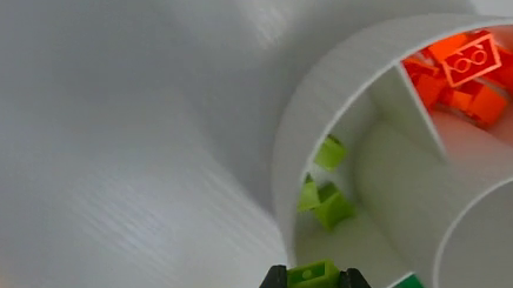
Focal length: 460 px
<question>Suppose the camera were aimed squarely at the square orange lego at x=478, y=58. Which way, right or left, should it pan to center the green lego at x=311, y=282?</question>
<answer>Left.</answer>
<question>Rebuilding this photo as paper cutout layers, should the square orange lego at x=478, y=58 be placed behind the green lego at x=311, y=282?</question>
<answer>Yes.</answer>
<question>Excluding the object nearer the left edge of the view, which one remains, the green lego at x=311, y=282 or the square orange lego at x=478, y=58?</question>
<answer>The square orange lego.</answer>
